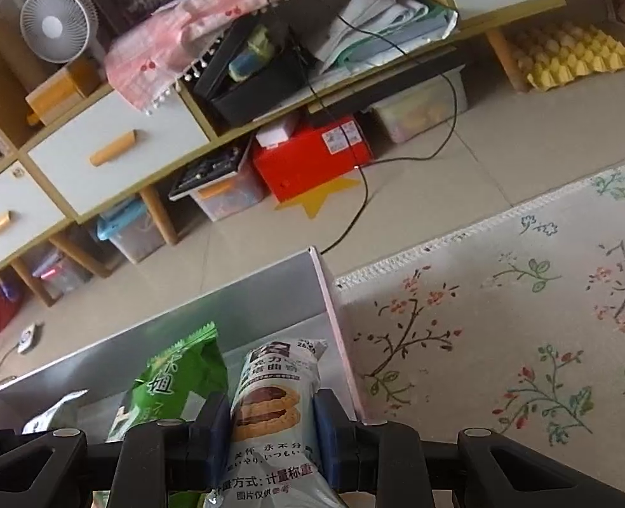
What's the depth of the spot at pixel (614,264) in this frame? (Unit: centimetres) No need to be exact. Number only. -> 20
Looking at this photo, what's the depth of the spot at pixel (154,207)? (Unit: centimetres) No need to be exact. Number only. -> 103
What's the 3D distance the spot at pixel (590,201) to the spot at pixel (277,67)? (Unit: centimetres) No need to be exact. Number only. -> 71
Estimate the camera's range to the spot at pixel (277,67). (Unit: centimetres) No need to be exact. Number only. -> 83
